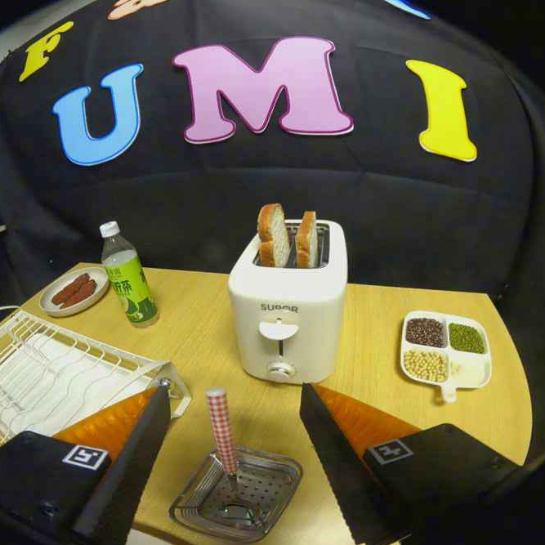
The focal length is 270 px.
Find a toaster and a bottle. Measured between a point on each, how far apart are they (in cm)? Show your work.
Toaster: pixel (285, 300), depth: about 23.3 cm
Bottle: pixel (122, 265), depth: about 37.5 cm
Difference across the image: about 22.1 cm
Depth difference = 37.5 - 23.3 = 14.2 cm
Straight-line distance = sqrt(difference across the image^2 + depth difference^2) = sqrt(22.1^2 + 14.2^2) = 26.3 cm
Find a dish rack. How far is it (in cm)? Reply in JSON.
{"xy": [42, 375], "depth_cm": 34.4}
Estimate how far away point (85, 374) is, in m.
0.346
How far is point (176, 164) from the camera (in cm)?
51.0
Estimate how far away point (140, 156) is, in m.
0.512
